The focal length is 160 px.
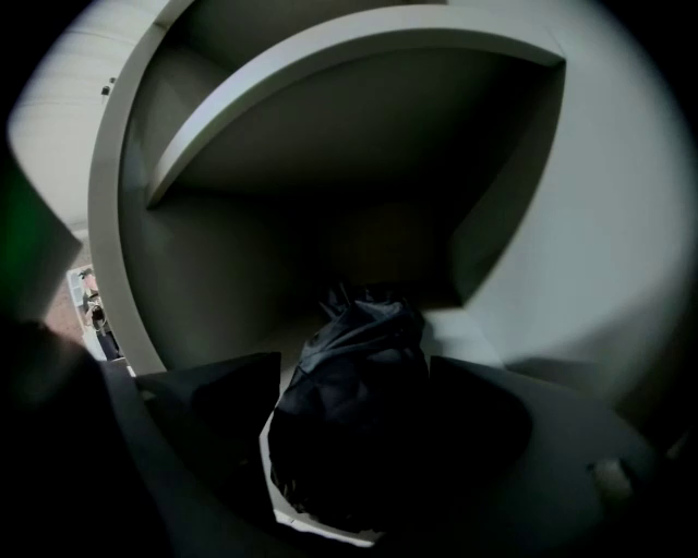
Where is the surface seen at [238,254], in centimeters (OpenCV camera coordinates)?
(-15.7, -3.1, 20.4)

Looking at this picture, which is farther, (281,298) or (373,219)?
(373,219)

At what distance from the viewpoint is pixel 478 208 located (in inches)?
5.44

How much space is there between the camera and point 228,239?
0.617 ft

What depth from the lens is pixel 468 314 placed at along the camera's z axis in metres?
0.192

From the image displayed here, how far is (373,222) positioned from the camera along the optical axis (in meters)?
0.368

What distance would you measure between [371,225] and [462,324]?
279 millimetres

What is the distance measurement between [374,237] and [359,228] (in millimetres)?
42

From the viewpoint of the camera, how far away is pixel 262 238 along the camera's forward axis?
249 mm

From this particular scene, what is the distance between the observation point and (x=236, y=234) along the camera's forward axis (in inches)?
7.86

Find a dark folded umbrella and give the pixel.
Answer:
[353,403]

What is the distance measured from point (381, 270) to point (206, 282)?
0.341 m

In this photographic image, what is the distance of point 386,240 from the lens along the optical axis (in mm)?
371

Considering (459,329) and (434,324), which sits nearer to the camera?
(459,329)

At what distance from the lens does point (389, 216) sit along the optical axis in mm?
355

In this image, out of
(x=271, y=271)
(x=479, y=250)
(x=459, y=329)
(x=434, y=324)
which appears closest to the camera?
(x=479, y=250)

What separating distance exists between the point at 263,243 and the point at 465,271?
0.308m

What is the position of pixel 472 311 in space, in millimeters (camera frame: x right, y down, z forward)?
(154, 44, 179)
